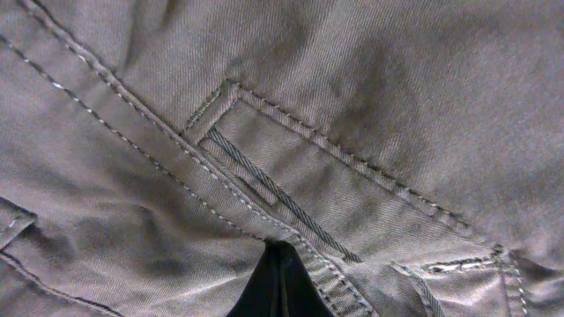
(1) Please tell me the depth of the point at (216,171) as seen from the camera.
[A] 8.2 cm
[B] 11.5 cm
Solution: [A]
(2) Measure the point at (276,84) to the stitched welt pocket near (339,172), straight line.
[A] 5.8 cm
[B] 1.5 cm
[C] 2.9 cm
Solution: [C]
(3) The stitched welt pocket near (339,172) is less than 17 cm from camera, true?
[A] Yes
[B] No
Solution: [A]
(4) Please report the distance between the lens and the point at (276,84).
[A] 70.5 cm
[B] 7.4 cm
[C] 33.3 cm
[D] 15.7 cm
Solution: [B]
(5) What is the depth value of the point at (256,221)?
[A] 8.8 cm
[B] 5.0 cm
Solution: [A]
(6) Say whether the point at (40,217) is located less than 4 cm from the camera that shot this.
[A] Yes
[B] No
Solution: [B]
